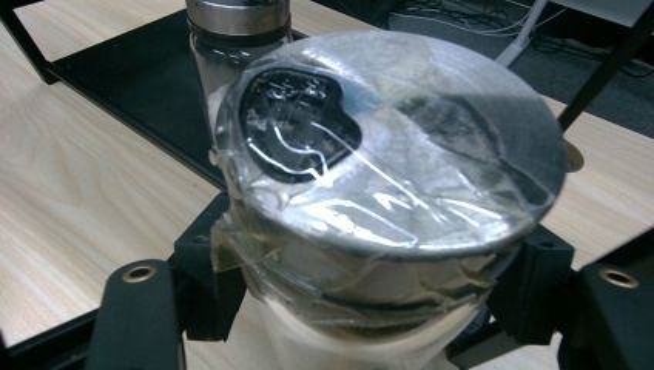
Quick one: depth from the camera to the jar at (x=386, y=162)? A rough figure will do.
approximately 61 millimetres
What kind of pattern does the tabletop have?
The tabletop has a light wood-grain pattern.
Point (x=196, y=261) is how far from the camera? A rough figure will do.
approximately 71 millimetres
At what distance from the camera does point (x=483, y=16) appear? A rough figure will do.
approximately 2049 millimetres
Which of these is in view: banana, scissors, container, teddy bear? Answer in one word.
Container
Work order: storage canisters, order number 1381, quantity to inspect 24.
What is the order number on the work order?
The order number is 1381.
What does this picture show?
A black gripper is around a clear container with a silver lid covered in clear tape, with another silver-topped container and a black tray behind it on a wooden table.
